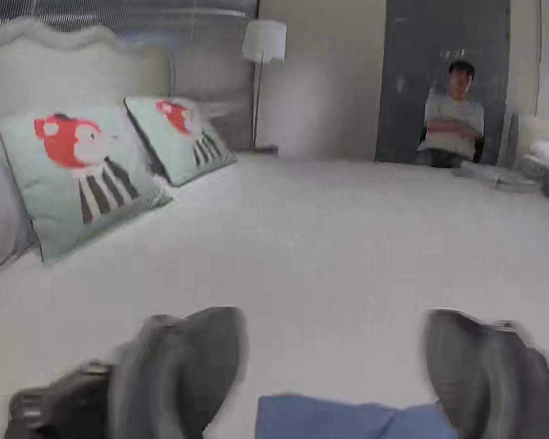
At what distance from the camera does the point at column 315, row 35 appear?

2.40 m

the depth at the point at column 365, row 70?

2.40 m

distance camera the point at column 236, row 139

2.58 m

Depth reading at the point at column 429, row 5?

1.90 m

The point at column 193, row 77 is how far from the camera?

1.75 m

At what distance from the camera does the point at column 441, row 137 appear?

1.53 m

